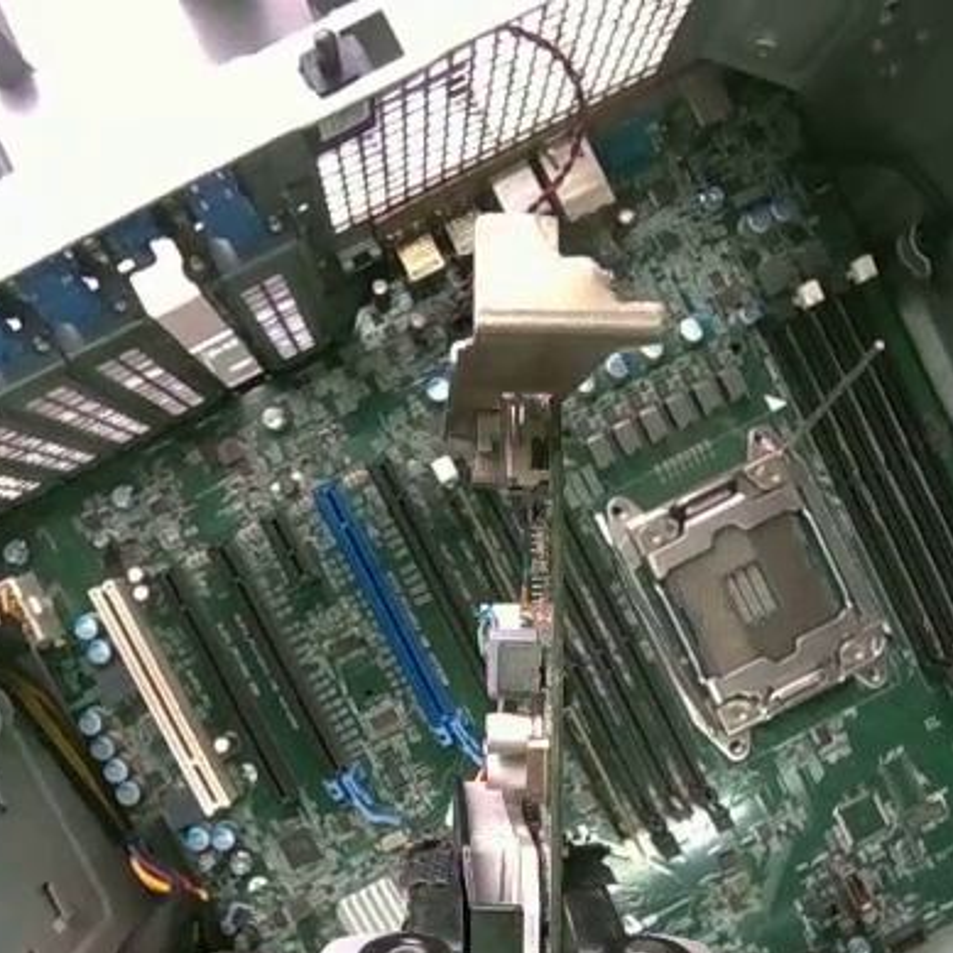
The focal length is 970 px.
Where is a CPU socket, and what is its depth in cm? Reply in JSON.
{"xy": [755, 598], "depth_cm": 33.8}
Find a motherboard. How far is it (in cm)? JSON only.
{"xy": [292, 564], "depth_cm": 32.5}
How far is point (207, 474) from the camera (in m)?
0.33
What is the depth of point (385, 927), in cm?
33.4
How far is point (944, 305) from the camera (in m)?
0.32
